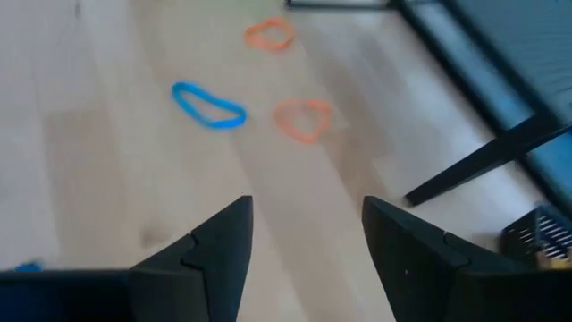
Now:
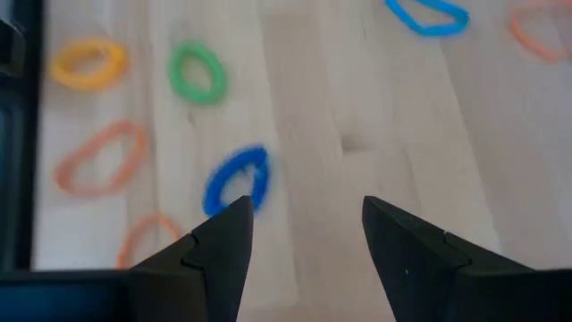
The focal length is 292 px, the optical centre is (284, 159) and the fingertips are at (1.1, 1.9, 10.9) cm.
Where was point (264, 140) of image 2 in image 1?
[40, 247]
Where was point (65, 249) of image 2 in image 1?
out of view
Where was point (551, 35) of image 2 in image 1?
[305, 124]
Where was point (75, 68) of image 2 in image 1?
out of view
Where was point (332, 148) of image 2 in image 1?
[129, 244]
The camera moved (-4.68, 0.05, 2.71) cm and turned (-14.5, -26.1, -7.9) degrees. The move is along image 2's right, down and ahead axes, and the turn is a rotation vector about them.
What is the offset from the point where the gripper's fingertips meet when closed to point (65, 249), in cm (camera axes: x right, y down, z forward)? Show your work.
In image 1: out of view, so can't triangulate
Depth ≈ 20.9 cm
Right of the camera ≈ -15.9 cm
Down from the camera ≈ 6.5 cm
From the fingertips = (right, down, depth) − fingertips = (-15.9, 6.5, 20.9) − (1.1, 1.9, 10.9) = (-17.0, 4.6, 10.0) cm
Would the fingertips close on that exact spot? no
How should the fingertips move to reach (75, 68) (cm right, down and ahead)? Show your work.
In image 1: out of view, so can't triangulate
Depth ≈ 24.0 cm
Right of the camera ≈ -17.4 cm
Down from the camera ≈ -7.6 cm
From the fingertips = (right, down, depth) − fingertips = (-17.4, -7.6, 24.0) − (1.1, 1.9, 10.9) = (-18.5, -9.5, 13.1) cm
Would the fingertips close on that exact spot? no
